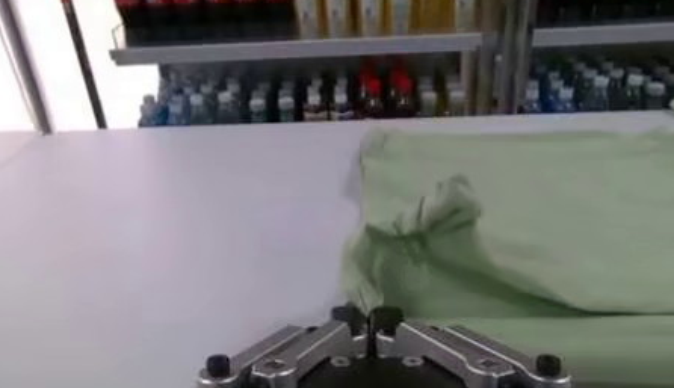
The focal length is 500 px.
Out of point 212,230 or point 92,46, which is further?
point 92,46

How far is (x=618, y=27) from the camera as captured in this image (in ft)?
3.657

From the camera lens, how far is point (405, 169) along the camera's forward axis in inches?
16.77

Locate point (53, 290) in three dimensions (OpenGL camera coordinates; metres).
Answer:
(-0.181, -0.062, -0.317)

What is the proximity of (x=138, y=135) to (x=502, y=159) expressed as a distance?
36.5 centimetres

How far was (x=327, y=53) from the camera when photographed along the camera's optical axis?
3.826 ft

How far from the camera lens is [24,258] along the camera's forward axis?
0.347 m

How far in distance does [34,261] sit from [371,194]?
0.808 feet

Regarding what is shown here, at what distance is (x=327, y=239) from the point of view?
34.8 cm

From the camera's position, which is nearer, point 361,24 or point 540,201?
point 540,201

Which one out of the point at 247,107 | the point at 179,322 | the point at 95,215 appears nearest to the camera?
the point at 179,322

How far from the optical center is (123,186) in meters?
0.430

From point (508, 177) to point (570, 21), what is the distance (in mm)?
931

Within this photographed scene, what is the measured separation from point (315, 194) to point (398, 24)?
2.826 feet

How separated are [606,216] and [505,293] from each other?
0.341ft

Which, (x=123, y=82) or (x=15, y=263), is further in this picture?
(x=123, y=82)

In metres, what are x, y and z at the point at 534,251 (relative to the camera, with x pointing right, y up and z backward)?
(0.124, -0.036, -0.314)

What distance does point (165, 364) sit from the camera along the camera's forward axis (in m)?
0.260

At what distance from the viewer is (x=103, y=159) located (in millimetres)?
480

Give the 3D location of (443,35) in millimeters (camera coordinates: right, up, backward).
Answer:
(243, 362, -1136)

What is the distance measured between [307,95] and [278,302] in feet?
3.561

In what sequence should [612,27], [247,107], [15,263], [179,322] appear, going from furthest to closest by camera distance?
[247,107], [612,27], [15,263], [179,322]

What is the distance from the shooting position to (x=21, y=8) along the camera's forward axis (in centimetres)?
177.5
